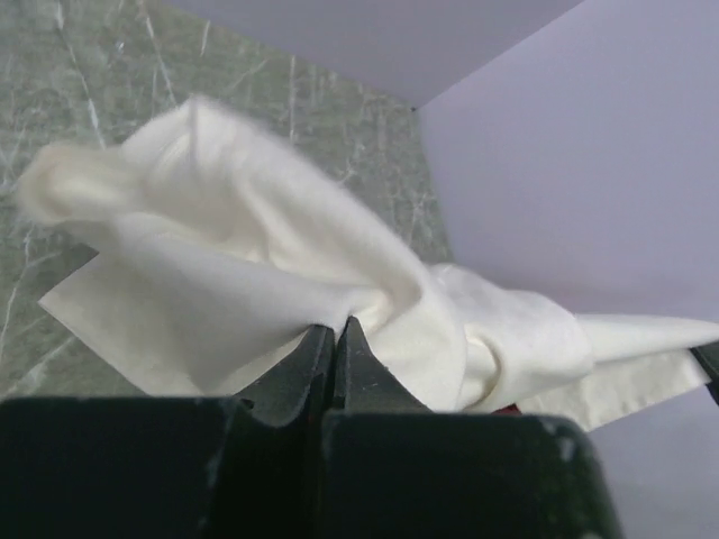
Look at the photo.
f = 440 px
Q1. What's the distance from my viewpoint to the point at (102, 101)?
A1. Approx. 47 centimeters

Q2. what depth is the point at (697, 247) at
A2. Approx. 65 centimeters

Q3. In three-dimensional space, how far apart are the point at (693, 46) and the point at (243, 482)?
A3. Approx. 87 centimeters

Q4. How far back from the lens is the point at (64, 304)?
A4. Approx. 38 centimeters

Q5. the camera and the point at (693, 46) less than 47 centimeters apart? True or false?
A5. False

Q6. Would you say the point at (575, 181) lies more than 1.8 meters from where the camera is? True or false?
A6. False

